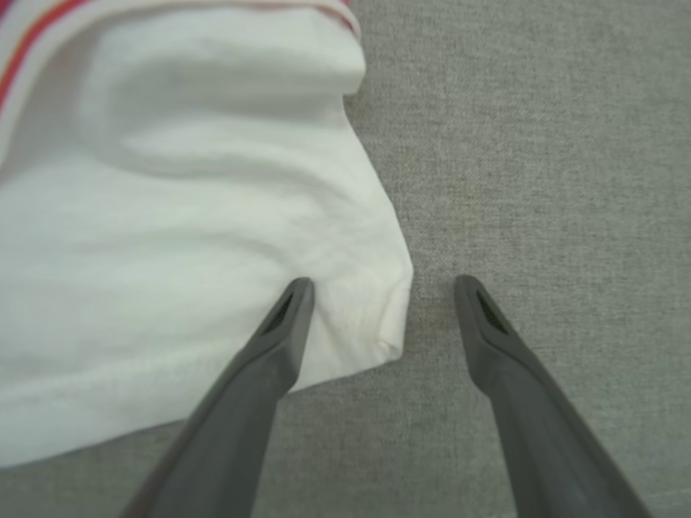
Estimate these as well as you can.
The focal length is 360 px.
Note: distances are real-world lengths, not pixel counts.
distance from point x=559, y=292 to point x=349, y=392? My estimate is 7 cm.
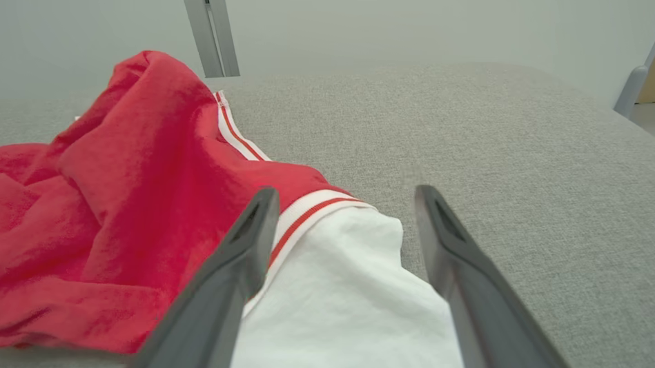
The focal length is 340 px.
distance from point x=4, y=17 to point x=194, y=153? My estimate is 76 cm.
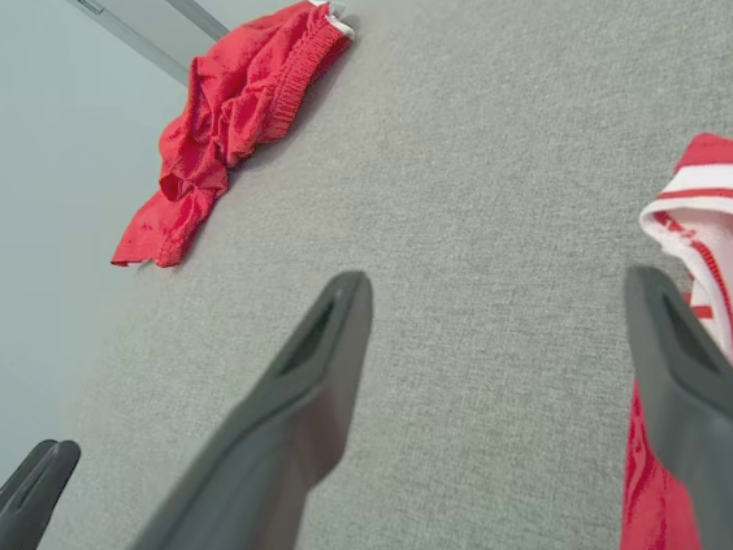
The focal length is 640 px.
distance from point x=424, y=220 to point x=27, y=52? My estimate is 99 cm.
